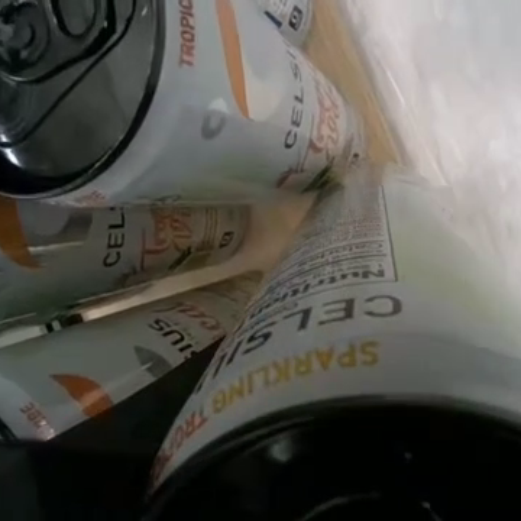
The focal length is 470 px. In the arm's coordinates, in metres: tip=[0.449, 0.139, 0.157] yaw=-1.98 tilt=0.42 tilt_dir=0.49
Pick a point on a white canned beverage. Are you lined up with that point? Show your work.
White canned beverage: at (387, 333)
Where the gripper would land: (361, 346)
Error right in the image: about 0.014 m
Error up in the image: about 0.015 m
Image right, in the arm's axes = (cos(yaw), sin(yaw)) = (cos(-1.98), sin(-1.98)) = (-0.398, -0.917)
Image up, in the arm's axes = (-sin(yaw), cos(yaw)) = (0.917, -0.398)
Move = error right * image right + error up * image up = 0.014 * (-0.398, -0.917) + 0.015 * (0.917, -0.398) = (0.008, -0.019) m
New position = tip + move = (0.449, 0.139) + (0.008, -0.019) = (0.457, 0.120) m
Length of the move = sqrt(0.008^2 + (-0.019)^2) = 0.021 m
Lined up (within 0.02 m)? 0.021 >= 0.02, so no
